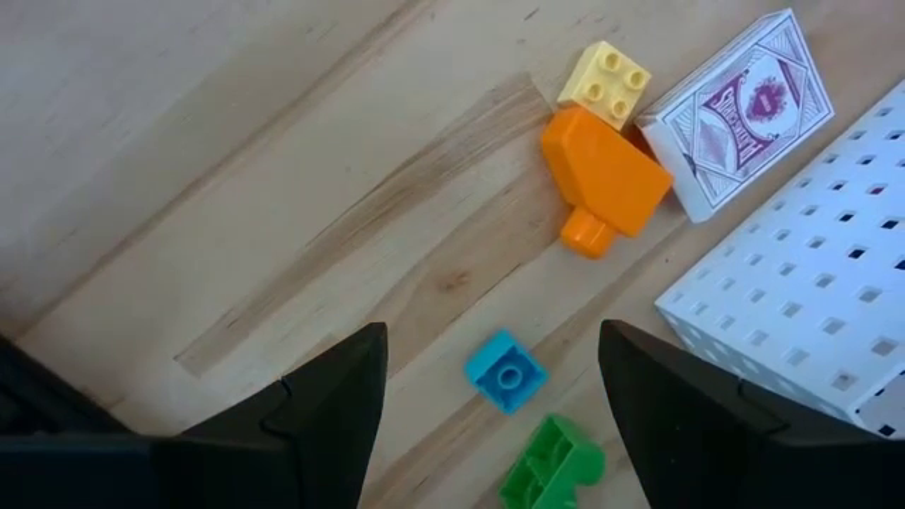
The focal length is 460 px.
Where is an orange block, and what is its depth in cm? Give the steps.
Location: (614, 184)
Endpoints: (543, 151), (643, 226)
Apparent size = sqrt((643 - 543)^2 + (226 - 151)^2) = 125 px
Real size: about 6.3 cm
Depth = focal length * real size / apparent size = 460 * 6.3 / 125 = 23.2 cm
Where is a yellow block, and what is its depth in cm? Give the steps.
Location: (608, 82)
Endpoints: (575, 69), (636, 102)
Apparent size = sqrt((636 - 575)^2 + (102 - 69)^2) = 69 px
Real size: about 3.5 cm
Depth = focal length * real size / apparent size = 460 * 3.5 / 69 = 23.3 cm
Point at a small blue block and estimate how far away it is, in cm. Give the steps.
Location: (504, 372)
Endpoints: (481, 348), (529, 396)
Apparent size = sqrt((529 - 481)^2 + (396 - 348)^2) = 68 px
Real size: about 3.7 cm
Depth = focal length * real size / apparent size = 460 * 3.7 / 68 = 25.0 cm
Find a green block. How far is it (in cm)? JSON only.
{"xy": [560, 461], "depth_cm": 26.2}
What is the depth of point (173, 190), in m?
0.218
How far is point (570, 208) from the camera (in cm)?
25.5
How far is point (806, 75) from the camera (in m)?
0.241
